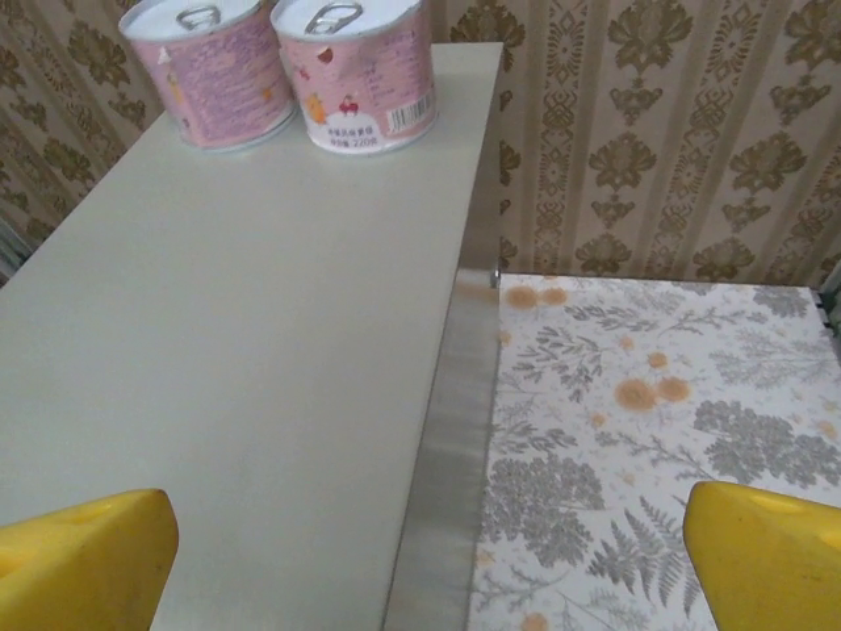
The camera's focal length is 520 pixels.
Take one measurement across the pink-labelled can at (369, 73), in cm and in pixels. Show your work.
Physical size ≈ 6.9 cm
Edges: (292, 79), (431, 69)
Apparent size = √((431 − 292)² + (79 − 69)²) = 139 px
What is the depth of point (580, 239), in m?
0.638
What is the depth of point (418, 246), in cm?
22.0
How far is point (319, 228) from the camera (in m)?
0.236
